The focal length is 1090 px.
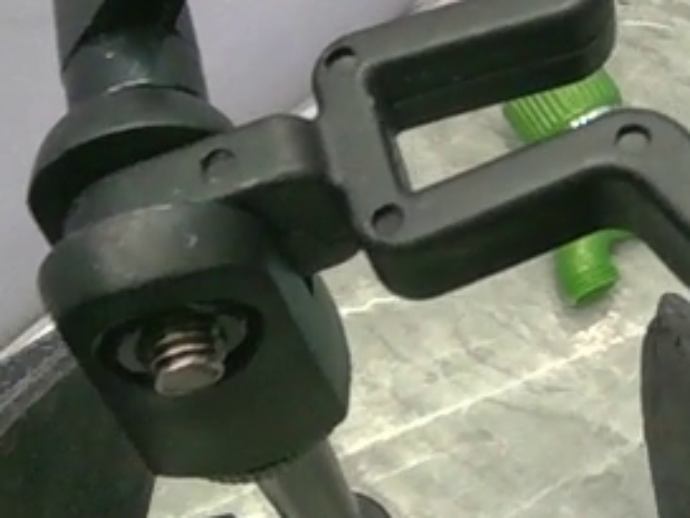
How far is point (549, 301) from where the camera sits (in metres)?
0.367

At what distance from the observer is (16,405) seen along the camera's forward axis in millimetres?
103

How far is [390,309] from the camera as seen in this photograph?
14.67 inches

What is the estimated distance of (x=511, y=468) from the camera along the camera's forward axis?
345 mm

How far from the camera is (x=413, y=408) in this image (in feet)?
1.170

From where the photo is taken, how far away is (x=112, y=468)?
12.5 centimetres

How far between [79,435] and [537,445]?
25.2 centimetres

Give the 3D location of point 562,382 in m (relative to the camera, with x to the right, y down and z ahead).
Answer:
(0.072, 0.040, 0.355)

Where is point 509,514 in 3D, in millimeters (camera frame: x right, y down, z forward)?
(52, 78, 339)

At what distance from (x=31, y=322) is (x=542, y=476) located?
0.656 feet

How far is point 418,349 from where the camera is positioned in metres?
0.365

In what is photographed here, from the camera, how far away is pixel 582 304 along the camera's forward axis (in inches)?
14.38
